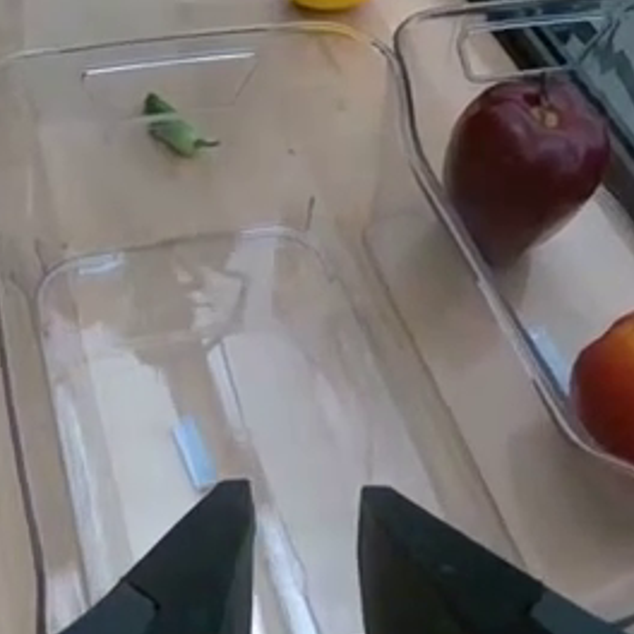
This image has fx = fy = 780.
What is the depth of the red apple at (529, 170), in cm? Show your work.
Actual size ≈ 6.6 cm
Opposite edges: (474, 102), (568, 217)
Size in the image = √((568 − 474)² + (217 − 102)²) = 149 px
Depth = focal length × actual size / size in the image = 780 × 6.6 / 149 = 34.6 cm
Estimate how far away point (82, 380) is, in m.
0.343
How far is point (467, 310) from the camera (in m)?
0.381
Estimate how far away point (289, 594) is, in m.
0.298
